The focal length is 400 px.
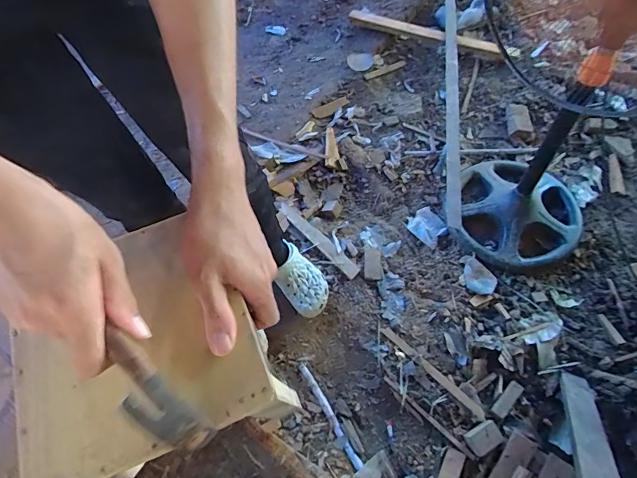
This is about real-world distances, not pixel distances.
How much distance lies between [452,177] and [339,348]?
649mm

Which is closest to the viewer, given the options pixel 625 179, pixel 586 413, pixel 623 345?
pixel 586 413

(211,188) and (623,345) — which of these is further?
(623,345)

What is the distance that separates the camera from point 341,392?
1005mm

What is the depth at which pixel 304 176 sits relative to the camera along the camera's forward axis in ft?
4.301

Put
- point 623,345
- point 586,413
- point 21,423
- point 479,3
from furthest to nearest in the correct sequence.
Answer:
point 479,3 > point 623,345 > point 586,413 > point 21,423

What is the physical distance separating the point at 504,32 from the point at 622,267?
1182 mm

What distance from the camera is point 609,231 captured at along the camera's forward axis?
1144 millimetres

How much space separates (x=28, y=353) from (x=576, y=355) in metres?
1.130

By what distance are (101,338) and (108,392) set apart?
0.066 m

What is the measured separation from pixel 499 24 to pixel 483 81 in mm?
456

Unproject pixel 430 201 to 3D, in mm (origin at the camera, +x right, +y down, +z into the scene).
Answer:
(357, -119, 1261)

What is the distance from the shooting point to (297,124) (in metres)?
1.395

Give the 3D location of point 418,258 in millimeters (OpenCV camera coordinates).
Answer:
(298, 59, 1179)

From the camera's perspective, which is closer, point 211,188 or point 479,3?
point 211,188

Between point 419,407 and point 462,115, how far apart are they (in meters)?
1.033

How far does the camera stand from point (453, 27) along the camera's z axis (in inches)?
62.70

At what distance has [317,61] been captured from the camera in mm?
1543

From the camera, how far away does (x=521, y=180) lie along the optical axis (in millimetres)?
1219

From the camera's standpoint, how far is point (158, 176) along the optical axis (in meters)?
0.728

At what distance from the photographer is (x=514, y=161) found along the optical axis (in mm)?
1283

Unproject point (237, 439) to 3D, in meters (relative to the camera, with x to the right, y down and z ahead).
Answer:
(-0.066, 0.163, 0.322)

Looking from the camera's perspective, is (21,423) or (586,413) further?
(586,413)
